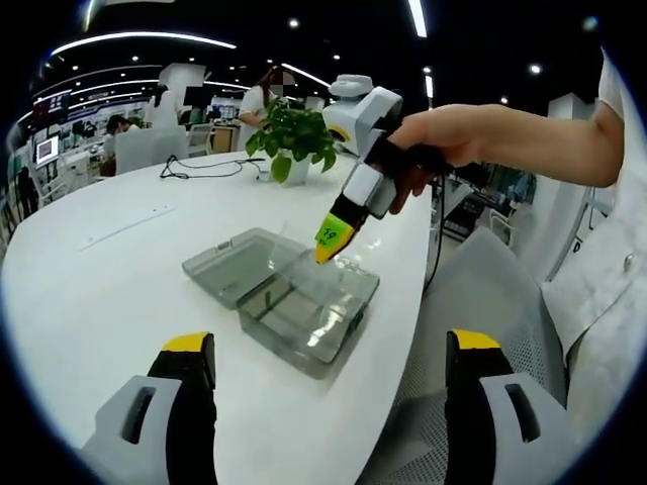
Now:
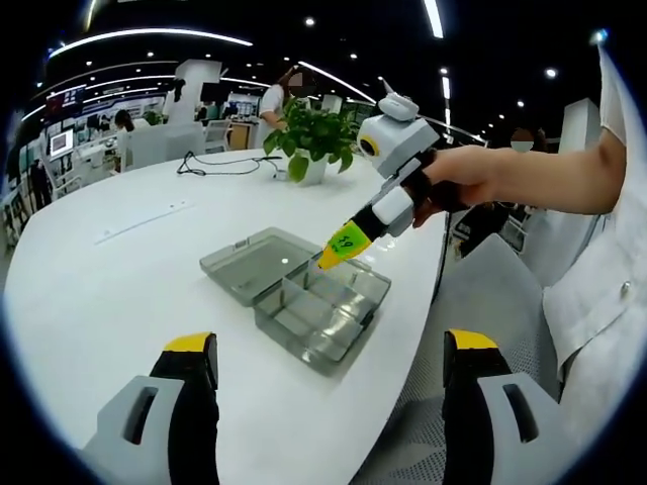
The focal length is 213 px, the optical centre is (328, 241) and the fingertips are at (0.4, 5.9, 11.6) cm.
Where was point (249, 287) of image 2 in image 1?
[232, 289]
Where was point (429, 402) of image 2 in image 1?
[426, 400]
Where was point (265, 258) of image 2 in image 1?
[249, 259]
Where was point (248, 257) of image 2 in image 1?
[231, 259]
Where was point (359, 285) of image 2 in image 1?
[346, 284]
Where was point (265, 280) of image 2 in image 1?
[249, 282]
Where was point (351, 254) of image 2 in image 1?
[336, 245]
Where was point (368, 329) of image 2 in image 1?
[358, 329]
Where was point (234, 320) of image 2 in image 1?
[218, 324]
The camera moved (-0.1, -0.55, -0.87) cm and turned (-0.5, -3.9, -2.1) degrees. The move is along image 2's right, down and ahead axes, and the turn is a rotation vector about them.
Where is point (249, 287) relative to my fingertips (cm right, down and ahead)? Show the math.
Same point in image 1: (232, 289)
Lens distortion: small
Corrected for the turn = (232, 289) rotated by (0.5, 3.9, 2.1) degrees = (248, 283)
Disparity in y = 283 - 287 = -4 px, too small to triangulate
Depth by eye ≈ 25.3 cm
Right of the camera ≈ -10.0 cm
Down from the camera ≈ 5.8 cm
Offset = (right, down, depth) - fingertips = (-10.0, 5.8, 25.3) - (0.4, 5.9, 11.6) = (-10.4, -0.1, 13.7) cm
If I closed now, would that point be between the fingertips? no
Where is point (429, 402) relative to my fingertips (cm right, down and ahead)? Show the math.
Same point in image 1: (426, 400)
Lens distortion: too large to triangulate
Depth by eye ≈ 16.8 cm
Right of the camera ≈ 11.4 cm
Down from the camera ≈ 18.2 cm
Offset = (right, down, depth) - fingertips = (11.4, 18.2, 16.8) - (0.4, 5.9, 11.6) = (11.0, 12.3, 5.2) cm
If I closed now, would that point be between the fingertips? no
